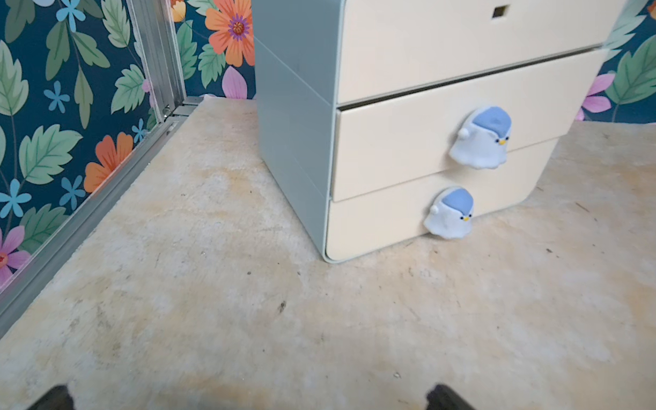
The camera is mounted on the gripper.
The 3D distance between pixel column 541, row 123 and pixel column 152, row 35 comes to 411 millimeters.
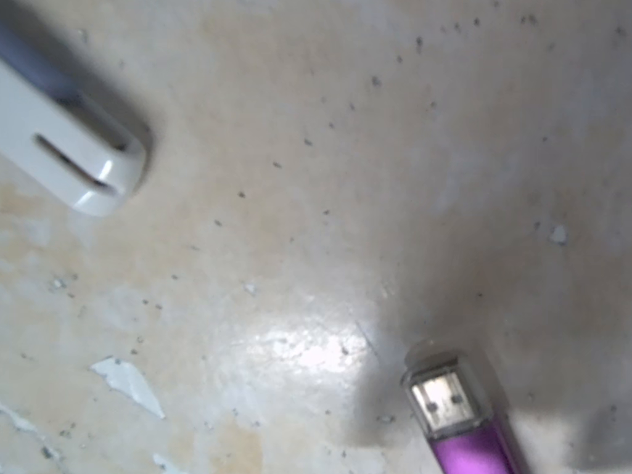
The 3D distance between pixel column 190, row 166 and pixel column 206, row 113 comes to 11 millimeters.
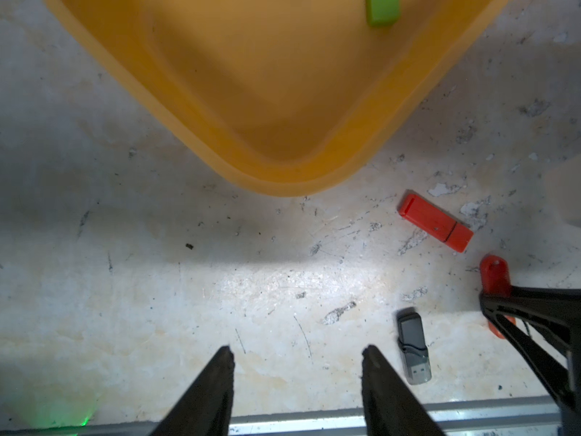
The 3D distance between pixel column 534, row 220 and pixel column 268, row 241 comes to 206 millimeters.
